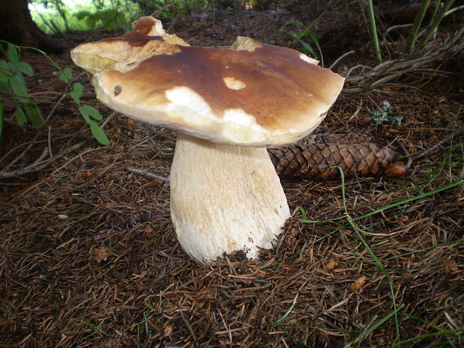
[request] With the spot at x=247, y=118 as zero, what's the depth of the brown pine cone seen at x=331, y=158? (Unit: cm) Just the number.
[reply] 13.0
[request] Please identify which of the spot at x=46, y=191 and the mushroom stem seen at x=224, y=199 is nearest the camera.
[reply] mushroom stem seen at x=224, y=199
[request] How far away does the spot at x=196, y=188 sit from the point where this was shot? (Unit: cm) Just the number.
[reply] 25.7
[request] How far from the camera would you say the spot at x=301, y=269 is? (Unit: cm) Just the number.
[reply] 25.7
[request] The mushroom stem seen at x=224, y=199 and the brown pine cone seen at x=331, y=158: distance? (Unit: cm) Just the number.
[reply] 11.9
[request] Estimate, in the real 3D scene, the distance from the spot at x=247, y=118 to the spot at x=301, y=269. (Unit: cm) Just the number.
[reply] 12.1
